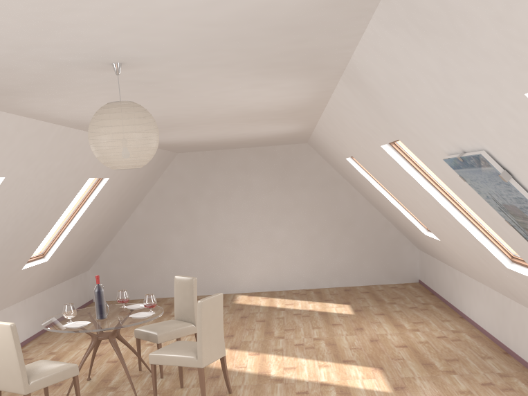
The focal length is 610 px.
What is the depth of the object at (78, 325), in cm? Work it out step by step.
Endpoints: (63, 325), (90, 323)
Physical span: about 25.7 cm
Span in pixels = sqrt((90 - 63)^2 + (325 - 323)^2) = 27 px
Depth = focal length * physical span / span in pixels = 610 * 25.7 / 27 = 580.6 cm
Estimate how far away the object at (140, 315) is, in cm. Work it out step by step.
Endpoints: (128, 316), (155, 314)
Physical span: about 25.7 cm
Span in pixels = sqrt((155 - 128)^2 + (316 - 314)^2) = 27 px
Depth = focal length * physical span / span in pixels = 610 * 25.7 / 27 = 580.6 cm
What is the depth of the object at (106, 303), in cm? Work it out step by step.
Endpoints: (102, 283), (108, 314)
Physical span: about 31.5 cm
Span in pixels = sqrt((108 - 102)^2 + (314 - 283)^2) = 32 px
Depth = focal length * physical span / span in pixels = 610 * 31.5 / 32 = 600.5 cm
